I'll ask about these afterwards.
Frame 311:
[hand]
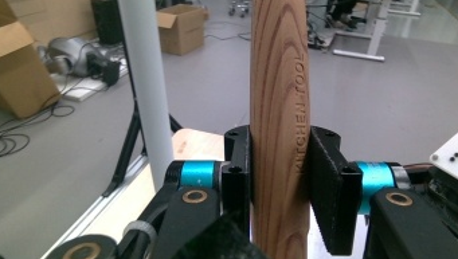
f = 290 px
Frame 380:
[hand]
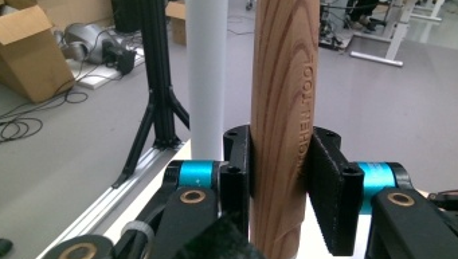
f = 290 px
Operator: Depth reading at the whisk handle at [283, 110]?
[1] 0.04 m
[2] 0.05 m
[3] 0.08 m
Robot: [3] 0.08 m
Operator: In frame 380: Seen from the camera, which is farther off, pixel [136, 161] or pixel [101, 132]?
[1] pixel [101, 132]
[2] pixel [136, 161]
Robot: [1] pixel [101, 132]
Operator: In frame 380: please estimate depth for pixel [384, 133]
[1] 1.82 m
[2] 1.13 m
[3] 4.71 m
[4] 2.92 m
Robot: [1] 1.82 m
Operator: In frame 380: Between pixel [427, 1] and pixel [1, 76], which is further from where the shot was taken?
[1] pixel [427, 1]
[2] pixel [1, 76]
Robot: [1] pixel [427, 1]
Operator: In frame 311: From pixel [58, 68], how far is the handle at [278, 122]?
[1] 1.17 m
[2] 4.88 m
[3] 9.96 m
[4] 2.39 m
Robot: [4] 2.39 m
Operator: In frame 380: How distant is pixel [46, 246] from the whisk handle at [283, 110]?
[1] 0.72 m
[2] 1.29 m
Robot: [2] 1.29 m
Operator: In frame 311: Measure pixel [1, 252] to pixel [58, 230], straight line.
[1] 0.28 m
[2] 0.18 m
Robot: [2] 0.18 m
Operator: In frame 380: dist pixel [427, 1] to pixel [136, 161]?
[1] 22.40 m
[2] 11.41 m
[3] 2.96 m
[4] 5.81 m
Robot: [4] 5.81 m
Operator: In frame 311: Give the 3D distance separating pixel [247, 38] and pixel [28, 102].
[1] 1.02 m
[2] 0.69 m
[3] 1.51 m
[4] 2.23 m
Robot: [4] 2.23 m
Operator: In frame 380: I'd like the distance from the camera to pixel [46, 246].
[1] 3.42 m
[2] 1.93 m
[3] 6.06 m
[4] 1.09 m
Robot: [4] 1.09 m
